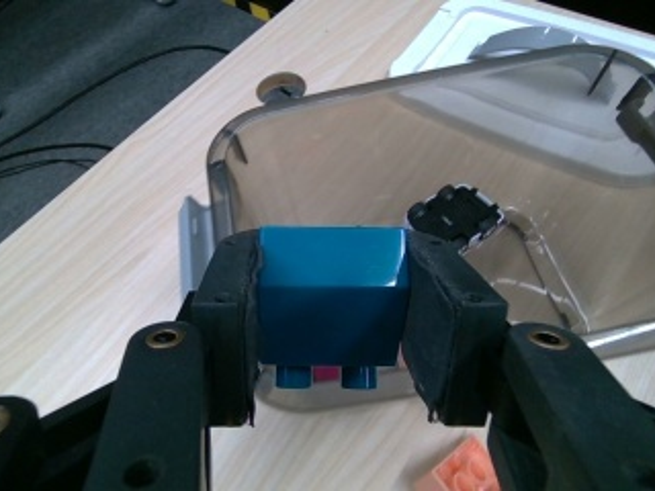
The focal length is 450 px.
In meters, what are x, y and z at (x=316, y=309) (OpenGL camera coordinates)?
(-0.003, -0.014, -0.096)

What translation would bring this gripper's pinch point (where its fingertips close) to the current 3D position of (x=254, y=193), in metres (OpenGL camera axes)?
(-0.046, 0.040, -0.157)

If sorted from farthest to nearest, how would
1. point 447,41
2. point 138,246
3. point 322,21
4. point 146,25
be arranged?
point 146,25
point 322,21
point 447,41
point 138,246

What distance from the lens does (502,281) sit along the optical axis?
0.325m

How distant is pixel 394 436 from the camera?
27.7 centimetres

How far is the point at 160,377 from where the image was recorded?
61 millimetres

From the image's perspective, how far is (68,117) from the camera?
134.0cm

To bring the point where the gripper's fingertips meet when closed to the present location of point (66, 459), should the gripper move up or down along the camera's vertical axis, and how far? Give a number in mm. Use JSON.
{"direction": "down", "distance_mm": 23}

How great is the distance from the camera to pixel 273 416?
286 millimetres

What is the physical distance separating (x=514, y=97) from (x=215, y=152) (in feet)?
0.912

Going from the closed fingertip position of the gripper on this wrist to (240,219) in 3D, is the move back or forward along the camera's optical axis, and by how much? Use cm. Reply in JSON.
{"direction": "forward", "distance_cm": 11.5}

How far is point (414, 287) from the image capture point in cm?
9.5

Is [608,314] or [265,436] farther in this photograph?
[608,314]

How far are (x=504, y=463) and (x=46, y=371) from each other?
334mm

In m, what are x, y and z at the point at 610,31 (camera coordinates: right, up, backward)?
(0.268, 0.204, -0.443)

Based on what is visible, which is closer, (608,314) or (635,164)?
(608,314)

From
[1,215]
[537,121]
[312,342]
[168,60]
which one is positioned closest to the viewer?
[312,342]

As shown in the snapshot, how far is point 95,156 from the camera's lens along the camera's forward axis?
4.100ft

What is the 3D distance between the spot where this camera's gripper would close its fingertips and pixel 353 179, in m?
0.272

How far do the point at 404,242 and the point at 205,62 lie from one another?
152.7 cm

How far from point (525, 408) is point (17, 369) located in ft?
1.173

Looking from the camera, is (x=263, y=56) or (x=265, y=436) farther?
(x=263, y=56)

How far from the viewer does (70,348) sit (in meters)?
0.312

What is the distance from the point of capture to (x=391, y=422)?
0.282 meters

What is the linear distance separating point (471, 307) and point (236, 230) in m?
0.157

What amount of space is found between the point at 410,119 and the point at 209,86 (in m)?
0.205

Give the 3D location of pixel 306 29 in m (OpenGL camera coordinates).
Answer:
(-0.025, 0.237, -0.486)
